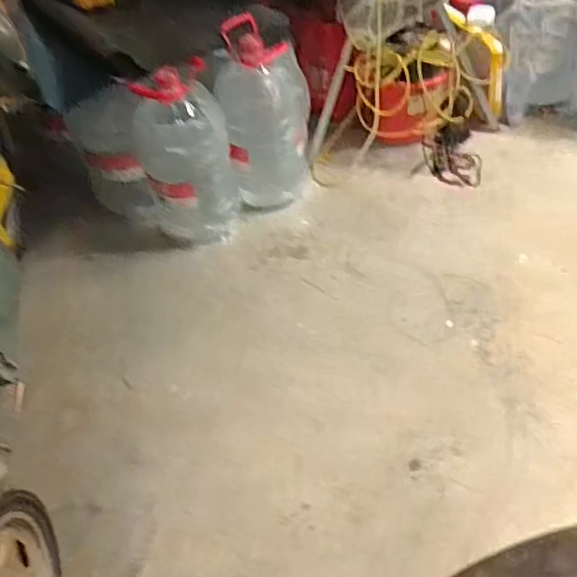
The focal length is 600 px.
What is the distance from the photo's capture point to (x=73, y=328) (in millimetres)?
1510

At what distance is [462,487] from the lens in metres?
1.291

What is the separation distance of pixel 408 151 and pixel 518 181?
358 millimetres

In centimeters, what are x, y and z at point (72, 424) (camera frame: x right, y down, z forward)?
(-52.2, 32.9, 143.8)

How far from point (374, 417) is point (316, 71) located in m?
1.158

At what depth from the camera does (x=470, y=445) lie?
1.335 meters

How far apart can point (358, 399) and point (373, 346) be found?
0.529ft

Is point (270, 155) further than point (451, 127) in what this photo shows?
No

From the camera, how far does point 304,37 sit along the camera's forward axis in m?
1.909

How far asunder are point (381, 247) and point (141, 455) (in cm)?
85.7

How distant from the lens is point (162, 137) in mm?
1538

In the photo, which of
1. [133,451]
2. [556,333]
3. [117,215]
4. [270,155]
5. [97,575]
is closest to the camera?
[97,575]

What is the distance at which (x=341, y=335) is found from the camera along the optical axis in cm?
154.3

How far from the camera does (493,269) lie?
161.6 cm

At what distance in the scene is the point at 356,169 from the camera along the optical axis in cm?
188.9

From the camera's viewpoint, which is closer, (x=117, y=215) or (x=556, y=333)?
(x=556, y=333)

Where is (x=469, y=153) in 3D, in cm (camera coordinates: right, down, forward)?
(57.8, -43.2, 190.4)

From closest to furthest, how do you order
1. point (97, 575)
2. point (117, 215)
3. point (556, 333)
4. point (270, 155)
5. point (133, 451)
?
point (97, 575) < point (133, 451) < point (556, 333) < point (270, 155) < point (117, 215)

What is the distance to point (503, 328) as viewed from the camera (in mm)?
1495

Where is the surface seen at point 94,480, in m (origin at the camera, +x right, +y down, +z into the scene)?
(-0.433, 0.429, 1.332)

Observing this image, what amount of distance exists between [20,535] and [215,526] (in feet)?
1.275

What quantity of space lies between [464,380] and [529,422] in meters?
0.168

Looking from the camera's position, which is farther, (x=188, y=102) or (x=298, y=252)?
(x=298, y=252)
